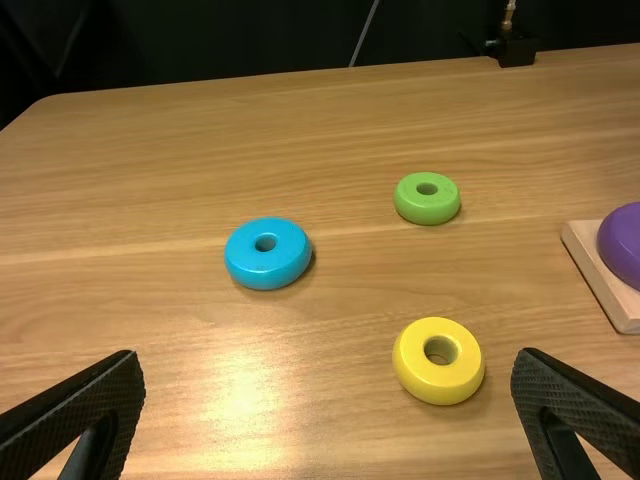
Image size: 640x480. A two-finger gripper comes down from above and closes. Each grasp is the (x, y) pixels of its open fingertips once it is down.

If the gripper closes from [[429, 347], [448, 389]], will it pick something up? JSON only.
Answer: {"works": false, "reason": "too_narrow"}

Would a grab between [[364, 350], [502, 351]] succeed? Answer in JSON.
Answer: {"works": true}

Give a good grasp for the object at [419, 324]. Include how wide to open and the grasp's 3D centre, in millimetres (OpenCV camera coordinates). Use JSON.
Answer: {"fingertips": [[376, 348], [500, 390]], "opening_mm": 69, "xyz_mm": [62, 73, 217]}

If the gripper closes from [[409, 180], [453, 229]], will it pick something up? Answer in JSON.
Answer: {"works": true}

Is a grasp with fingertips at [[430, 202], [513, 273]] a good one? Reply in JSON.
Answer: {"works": false, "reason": "finger_hits_object"}

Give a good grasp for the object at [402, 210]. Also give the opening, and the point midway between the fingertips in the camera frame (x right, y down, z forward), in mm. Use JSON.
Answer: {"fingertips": [[380, 199], [472, 209]], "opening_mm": 74, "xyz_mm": [84, -28, 322]}

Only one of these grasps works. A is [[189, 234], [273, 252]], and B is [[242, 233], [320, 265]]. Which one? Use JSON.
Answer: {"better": "B", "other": "finger_hits_object"}

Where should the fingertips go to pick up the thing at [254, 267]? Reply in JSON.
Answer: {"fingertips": [[213, 273], [323, 246]]}

